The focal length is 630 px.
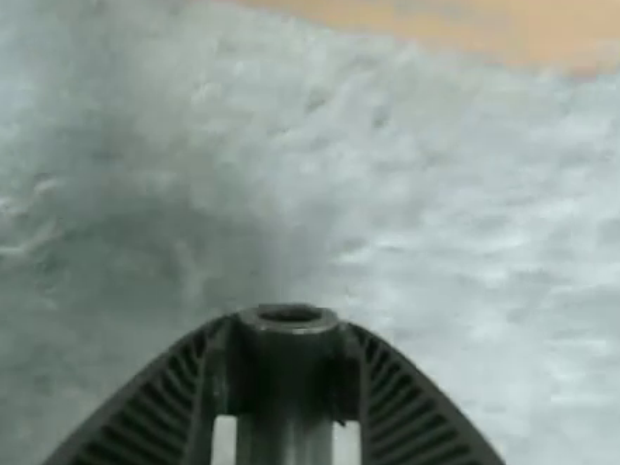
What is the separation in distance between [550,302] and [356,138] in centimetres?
7.0

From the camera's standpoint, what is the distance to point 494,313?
174mm

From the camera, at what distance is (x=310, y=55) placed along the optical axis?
18.8cm

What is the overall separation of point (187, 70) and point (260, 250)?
0.06 metres

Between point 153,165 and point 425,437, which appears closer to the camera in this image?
point 425,437

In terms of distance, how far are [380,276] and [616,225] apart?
6.5cm

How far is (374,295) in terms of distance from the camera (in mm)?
179

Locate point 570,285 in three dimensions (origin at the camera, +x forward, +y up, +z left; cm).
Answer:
(17.1, -1.4, -7.0)

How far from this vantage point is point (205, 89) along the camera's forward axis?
0.629 ft

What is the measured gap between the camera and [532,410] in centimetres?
17.0

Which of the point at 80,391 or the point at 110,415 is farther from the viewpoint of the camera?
the point at 80,391

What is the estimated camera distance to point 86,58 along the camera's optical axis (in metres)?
0.20

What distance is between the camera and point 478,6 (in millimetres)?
160

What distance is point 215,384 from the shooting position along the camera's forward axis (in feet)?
0.34

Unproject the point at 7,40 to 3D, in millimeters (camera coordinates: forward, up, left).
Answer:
(203, 61, 96)

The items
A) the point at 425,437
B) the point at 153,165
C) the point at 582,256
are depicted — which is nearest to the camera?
the point at 425,437

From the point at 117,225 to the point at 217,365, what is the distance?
0.326ft

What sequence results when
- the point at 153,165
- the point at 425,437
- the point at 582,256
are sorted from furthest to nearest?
1. the point at 153,165
2. the point at 582,256
3. the point at 425,437

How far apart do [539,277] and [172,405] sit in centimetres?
11.4

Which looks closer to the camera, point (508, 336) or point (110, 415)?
point (110, 415)

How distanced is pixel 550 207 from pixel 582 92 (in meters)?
0.03

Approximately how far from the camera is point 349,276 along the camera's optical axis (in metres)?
0.18

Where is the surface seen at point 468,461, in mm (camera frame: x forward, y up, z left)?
(82, -29, -20)
